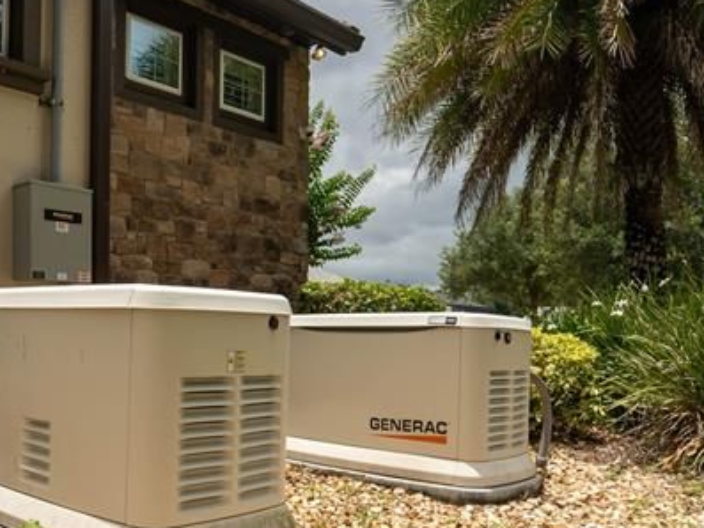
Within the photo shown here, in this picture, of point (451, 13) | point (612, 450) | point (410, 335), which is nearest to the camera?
point (410, 335)

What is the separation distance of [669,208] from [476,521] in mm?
6934

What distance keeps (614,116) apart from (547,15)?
4.58 ft

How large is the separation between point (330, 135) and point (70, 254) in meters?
11.0

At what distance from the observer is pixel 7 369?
2548 millimetres

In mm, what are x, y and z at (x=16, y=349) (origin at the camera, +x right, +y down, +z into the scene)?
(-1148, 291, 2524)

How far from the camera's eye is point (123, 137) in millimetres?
6117

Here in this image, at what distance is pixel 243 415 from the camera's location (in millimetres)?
2497

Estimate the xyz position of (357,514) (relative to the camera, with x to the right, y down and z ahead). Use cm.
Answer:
(1, 113, 350)

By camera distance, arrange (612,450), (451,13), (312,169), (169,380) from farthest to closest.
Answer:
(312,169) > (451,13) > (612,450) > (169,380)

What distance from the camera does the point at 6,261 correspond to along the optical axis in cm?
457

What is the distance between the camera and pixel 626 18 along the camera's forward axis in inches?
286

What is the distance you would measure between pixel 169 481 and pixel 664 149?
7.13m

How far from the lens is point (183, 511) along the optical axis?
2.30 meters

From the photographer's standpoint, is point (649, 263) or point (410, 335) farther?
point (649, 263)

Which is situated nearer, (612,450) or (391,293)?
(612,450)

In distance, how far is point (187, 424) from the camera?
2.31 m

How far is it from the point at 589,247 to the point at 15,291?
15.7 meters

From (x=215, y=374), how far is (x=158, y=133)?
4.41 m

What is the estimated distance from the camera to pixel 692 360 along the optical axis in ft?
18.0

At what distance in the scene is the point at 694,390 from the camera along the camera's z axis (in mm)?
5455

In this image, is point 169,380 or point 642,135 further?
point 642,135

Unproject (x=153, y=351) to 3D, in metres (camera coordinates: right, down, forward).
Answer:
(-0.58, 0.26, 2.22)
